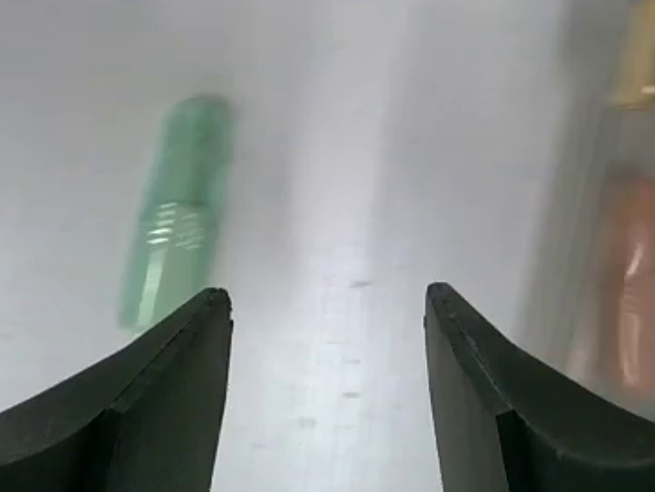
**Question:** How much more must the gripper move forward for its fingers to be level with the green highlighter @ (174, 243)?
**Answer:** ~7.3 centimeters

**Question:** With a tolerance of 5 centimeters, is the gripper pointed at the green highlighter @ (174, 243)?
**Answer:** no

